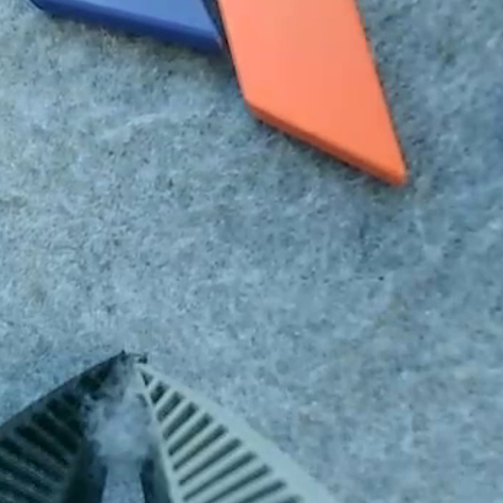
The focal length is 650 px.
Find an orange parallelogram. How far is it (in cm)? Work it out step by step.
Location: (293, 23)
Opposite edges: (236, 73), (364, 34)
Apparent size = √((364 − 236)² + (73 − 34)²) = 134 px
True size ≈ 2.5 cm
Distance from the camera = focal length × true size / apparent size = 650 × 2.5 / 134 = 12.1 cm
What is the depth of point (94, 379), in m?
0.12
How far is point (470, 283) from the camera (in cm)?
12.4
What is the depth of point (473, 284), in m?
0.12
